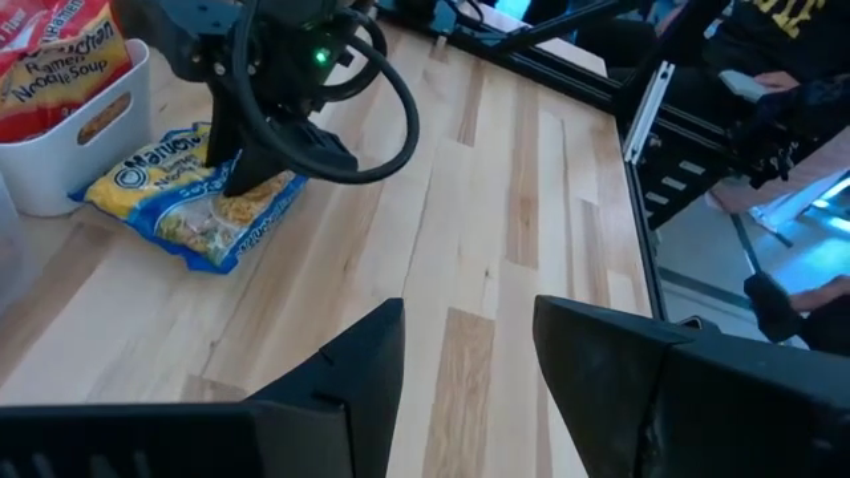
lateral correction for the white bin located at [51, 165]: Left 255 millimetres
wrist image vertical delta from the gripper's centerline to the white bin located at [51, 165]: Up 9 millimetres
forward reach from the jaw tips to the blue-trimmed crinkly plastic noodle packet: 217 millimetres
